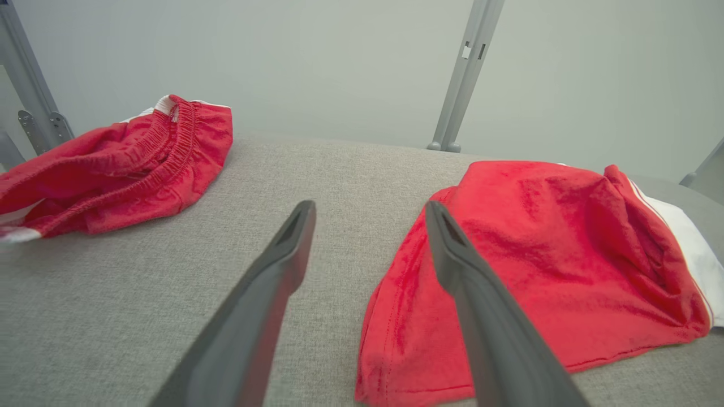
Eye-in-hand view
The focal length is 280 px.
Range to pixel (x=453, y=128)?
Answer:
29.8in
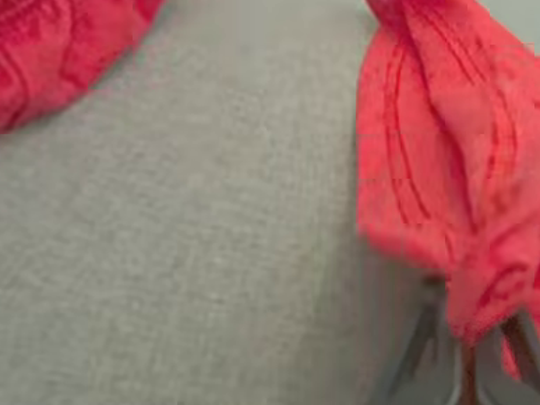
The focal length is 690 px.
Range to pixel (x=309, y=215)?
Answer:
8.2in
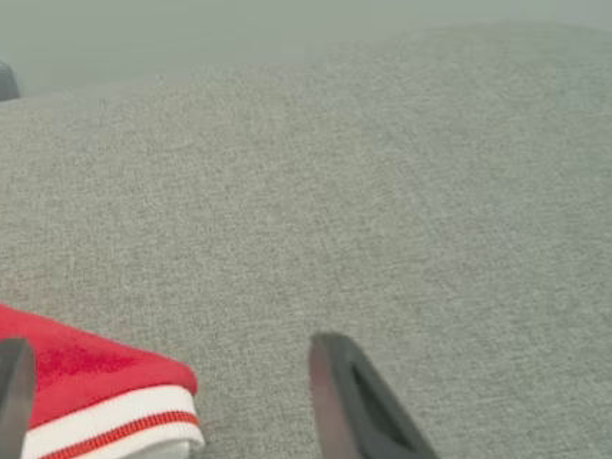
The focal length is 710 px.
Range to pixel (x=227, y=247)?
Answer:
10.6in
